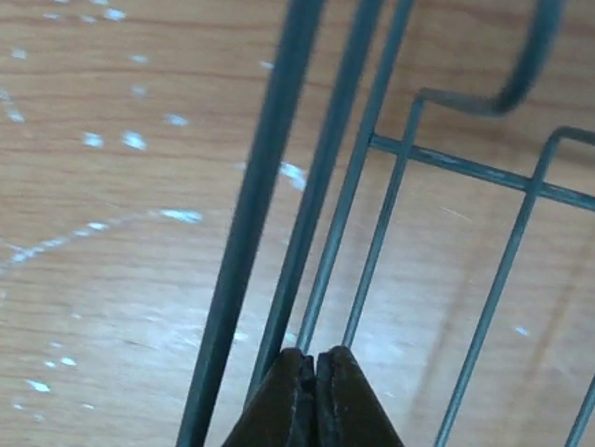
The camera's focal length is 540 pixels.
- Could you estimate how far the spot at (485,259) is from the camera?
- Estimated at 0.141m.
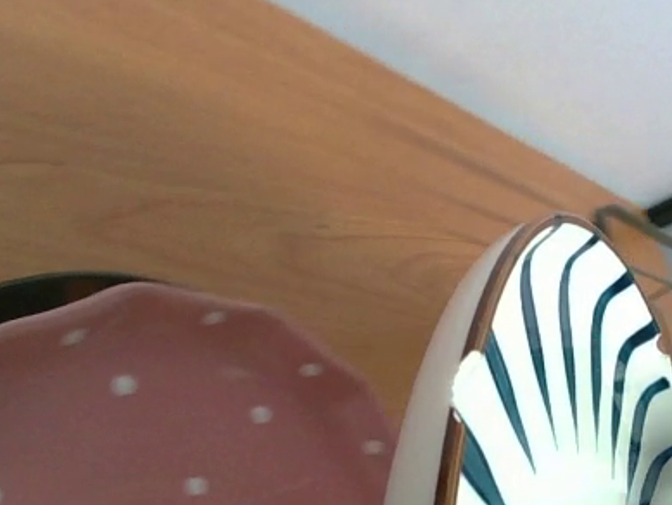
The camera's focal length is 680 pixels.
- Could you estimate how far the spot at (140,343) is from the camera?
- Estimated at 0.225m.
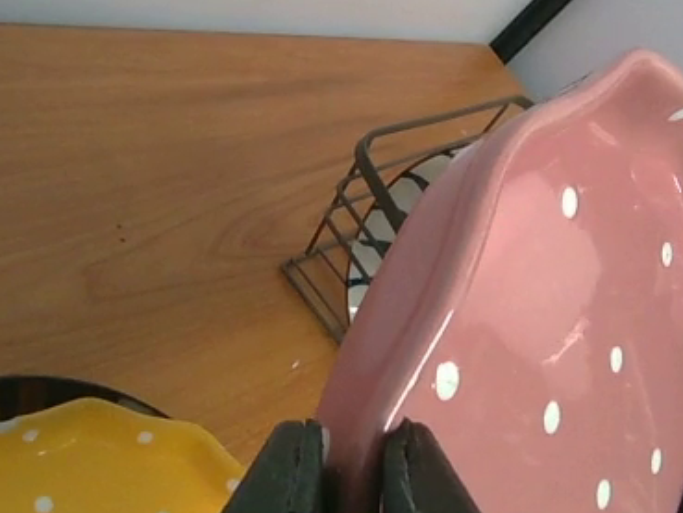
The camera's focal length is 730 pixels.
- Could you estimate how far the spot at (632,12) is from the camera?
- Estimated at 0.883m.
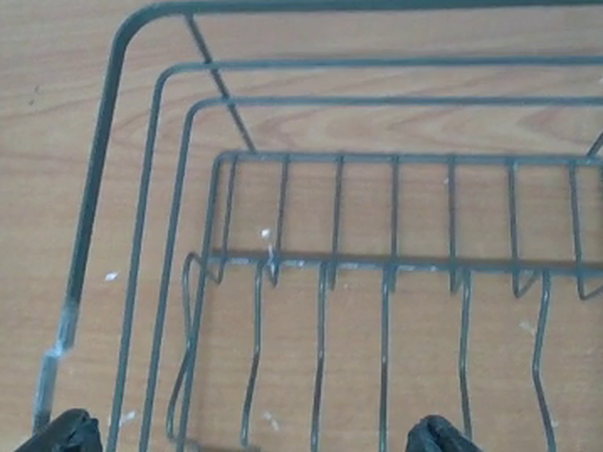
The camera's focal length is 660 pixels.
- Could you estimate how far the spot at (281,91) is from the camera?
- Estimated at 0.388m.
